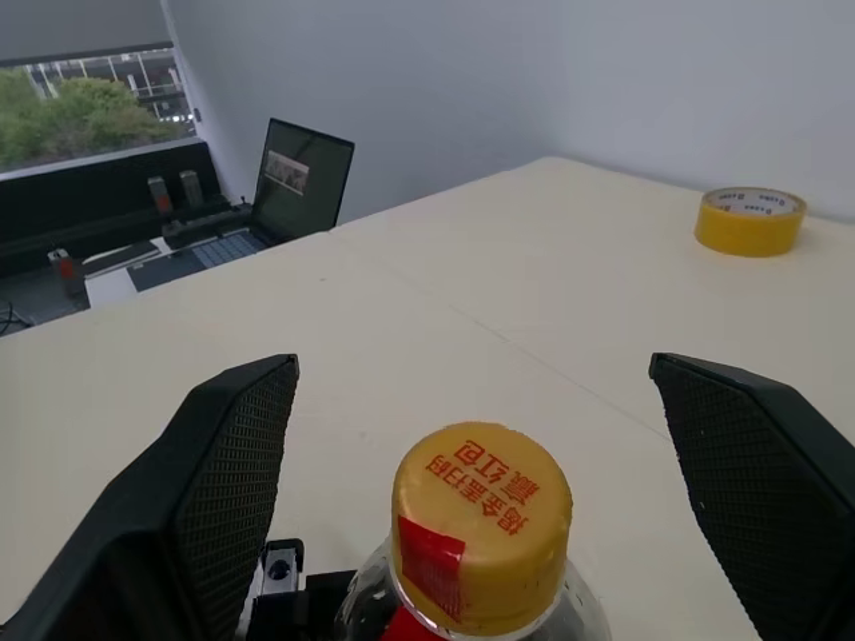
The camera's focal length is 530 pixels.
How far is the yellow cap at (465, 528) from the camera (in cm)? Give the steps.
Physical span ≈ 2.9 cm
Edge pixels: (393, 528), (568, 528)
Span in pixels = 568 − 393 = 175 px
Depth = focal length × physical span ÷ span in pixels = 530 × 2.9 ÷ 175 = 8.8 cm
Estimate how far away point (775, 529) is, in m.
0.068
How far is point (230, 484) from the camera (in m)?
0.070
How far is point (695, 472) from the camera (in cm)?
8.8
